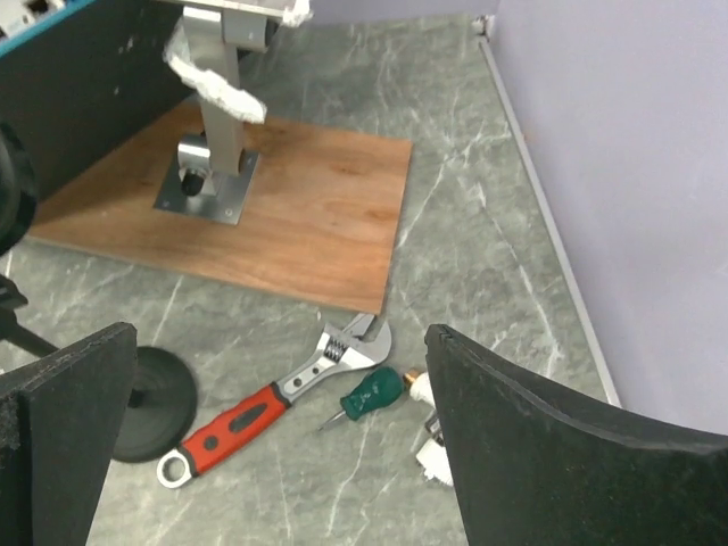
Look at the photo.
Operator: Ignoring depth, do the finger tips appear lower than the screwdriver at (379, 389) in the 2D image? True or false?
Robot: False.
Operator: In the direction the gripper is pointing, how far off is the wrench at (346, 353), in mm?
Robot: Something like 166 millimetres.
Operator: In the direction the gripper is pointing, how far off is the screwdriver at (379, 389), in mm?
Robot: Something like 125 millimetres.
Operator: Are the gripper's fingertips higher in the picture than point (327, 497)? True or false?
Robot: True.
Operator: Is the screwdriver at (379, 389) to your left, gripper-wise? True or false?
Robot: False
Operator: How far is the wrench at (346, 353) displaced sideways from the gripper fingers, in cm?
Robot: About 5.3 centimetres right.
